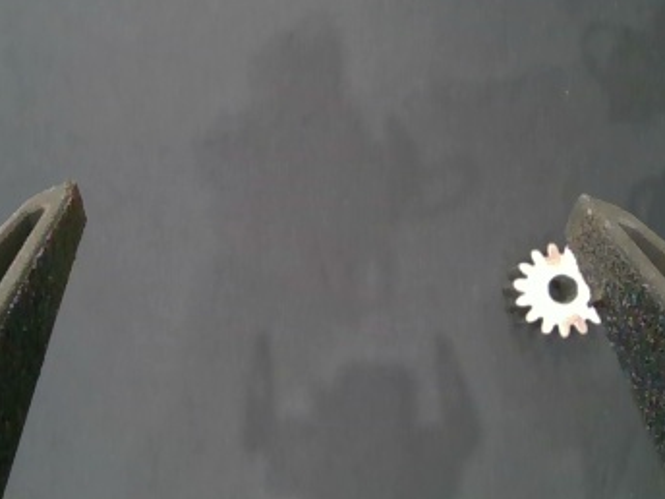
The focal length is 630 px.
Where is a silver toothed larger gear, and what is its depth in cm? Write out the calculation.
Position in the image: (551, 289)
Endpoints: (533, 253), (569, 334)
Size in pixels = sqrt((569 - 533)^2 + (334 - 253)^2) = 89 px
True size: about 4.8 cm
Depth = focal length * true size / size in pixels = 630 * 4.8 / 89 = 34.0 cm
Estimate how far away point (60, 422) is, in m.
0.394
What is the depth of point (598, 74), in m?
0.387
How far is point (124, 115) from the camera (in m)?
0.425
